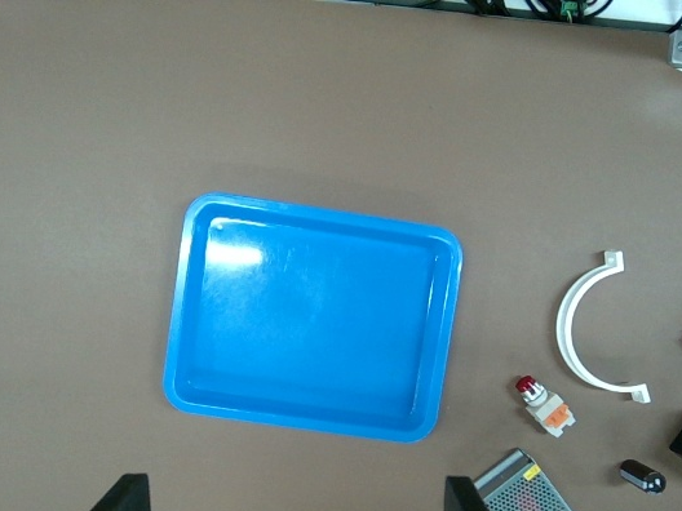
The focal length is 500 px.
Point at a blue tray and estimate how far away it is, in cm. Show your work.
Pixel: (313, 315)
Endpoints: (175, 299), (450, 338)
Size in pixels = √((450 − 175)² + (338 − 299)²) = 278 px
Physical size ≈ 33.2 cm
Distance from the camera = focal length × physical size / size in pixels = 500 × 33.2 / 278 = 59.7 cm
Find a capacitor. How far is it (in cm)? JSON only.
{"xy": [642, 478], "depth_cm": 61.5}
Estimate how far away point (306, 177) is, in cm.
61.8
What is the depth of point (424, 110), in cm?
62.0
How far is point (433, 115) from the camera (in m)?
0.62
